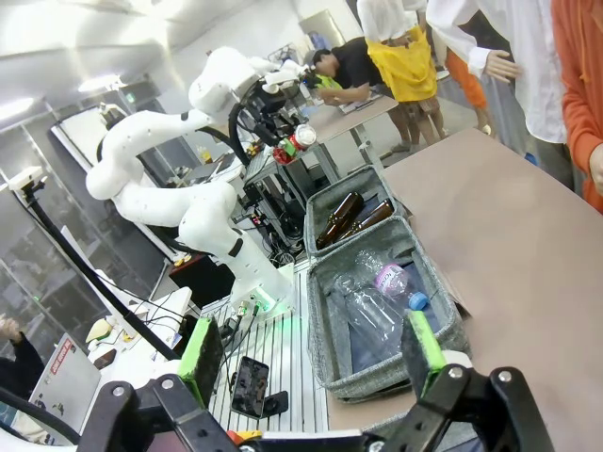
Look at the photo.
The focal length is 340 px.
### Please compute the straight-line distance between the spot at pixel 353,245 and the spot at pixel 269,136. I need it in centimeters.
31.6

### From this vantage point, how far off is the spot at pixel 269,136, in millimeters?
756

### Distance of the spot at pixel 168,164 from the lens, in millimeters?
4775

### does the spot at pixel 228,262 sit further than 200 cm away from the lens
Nope.

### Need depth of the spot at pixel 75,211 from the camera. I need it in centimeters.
333.9

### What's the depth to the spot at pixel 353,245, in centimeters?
65.5

